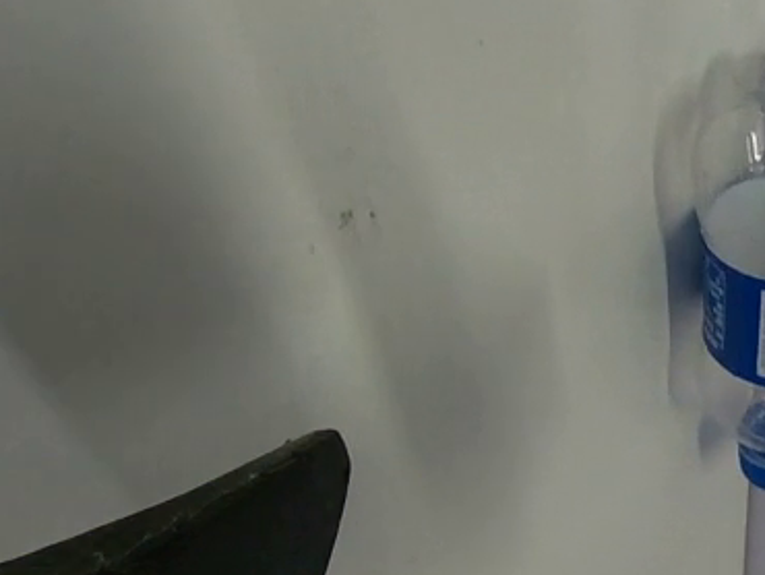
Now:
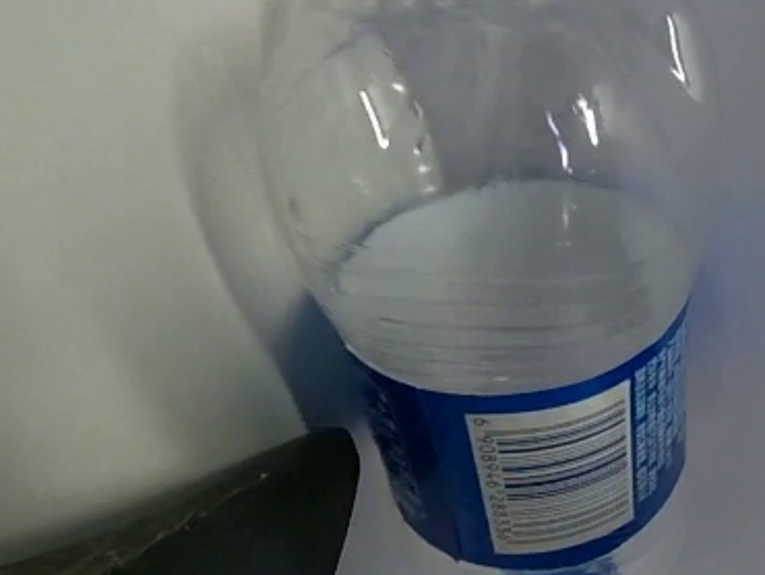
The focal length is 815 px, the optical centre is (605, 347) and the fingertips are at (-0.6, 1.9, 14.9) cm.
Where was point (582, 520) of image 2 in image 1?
out of view
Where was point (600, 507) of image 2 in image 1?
out of view
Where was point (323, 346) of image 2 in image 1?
[689, 243]
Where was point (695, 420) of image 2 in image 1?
out of view
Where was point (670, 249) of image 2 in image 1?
out of view
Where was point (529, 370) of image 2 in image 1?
out of view
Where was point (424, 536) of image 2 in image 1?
[719, 361]
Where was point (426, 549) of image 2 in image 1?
[718, 370]
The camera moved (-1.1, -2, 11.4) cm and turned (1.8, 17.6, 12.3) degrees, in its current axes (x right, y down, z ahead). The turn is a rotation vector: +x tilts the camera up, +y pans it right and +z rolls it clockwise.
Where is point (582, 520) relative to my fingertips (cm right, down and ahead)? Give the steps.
Match in image 1: out of view, so can't triangulate
Depth: about 13.2 cm
Right of the camera = (x - centre x) * depth / focal length = (582 - 605) * 13.2 / 815 = -0.4 cm
Down from the camera = (y - centre y) * depth / focal length = (520 - 347) * 13.2 / 815 = 2.8 cm
Offset = (right, down, depth) - fingertips = (-0.4, 2.8, 13.2) - (-0.6, 1.9, 14.9) = (0.2, 0.9, -1.7) cm
Between the fingers? yes
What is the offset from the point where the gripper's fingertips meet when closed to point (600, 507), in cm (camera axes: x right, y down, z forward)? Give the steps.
Match in image 1: out of view, so can't triangulate
Depth: about 13.2 cm
Right of the camera = (x - centre x) * depth / focal length = (600 - 605) * 13.2 / 815 = -0.1 cm
Down from the camera = (y - centre y) * depth / focal length = (507 - 347) * 13.2 / 815 = 2.6 cm
Offset = (right, down, depth) - fingertips = (-0.1, 2.6, 13.2) - (-0.6, 1.9, 14.9) = (0.5, 0.7, -1.7) cm
Between the fingers? yes
